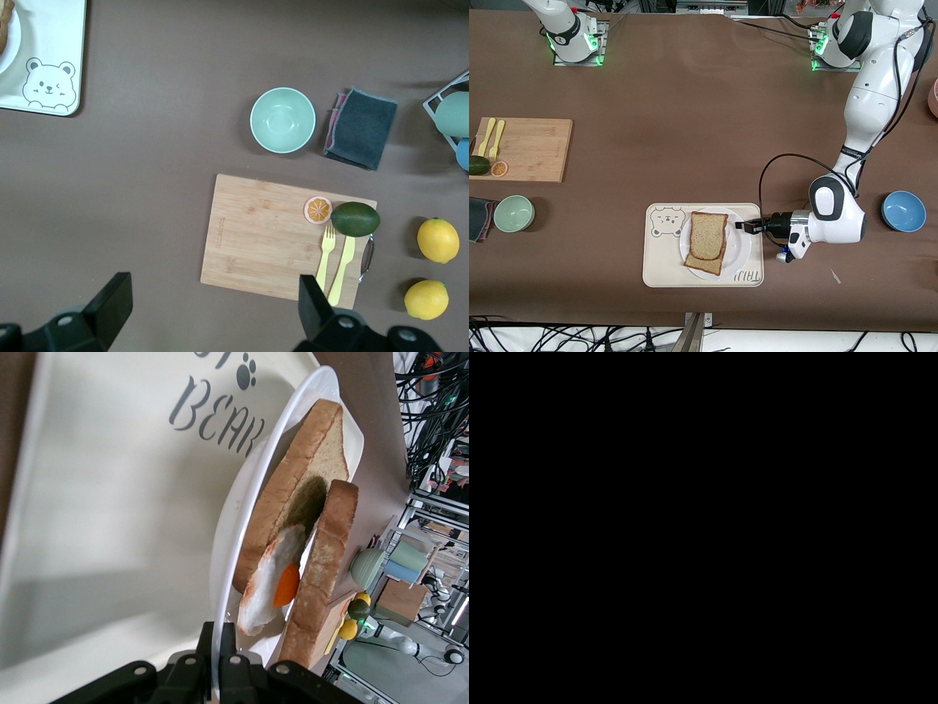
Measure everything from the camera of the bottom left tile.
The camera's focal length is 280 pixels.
(1) Quick sanity check: the fried egg at (x=270, y=587) more than 4 in out from the camera?
A: Yes B: No
Solution: A
(2) How far from the camera would you say the surface at (x=292, y=686) is?
A: 2.2 in B: 12.0 in C: 6.8 in D: 3.9 in
Solution: D
(3) How far away does the surface at (x=95, y=568) sit from the point where this was shot?
A: 3.6 in B: 6.2 in
Solution: B
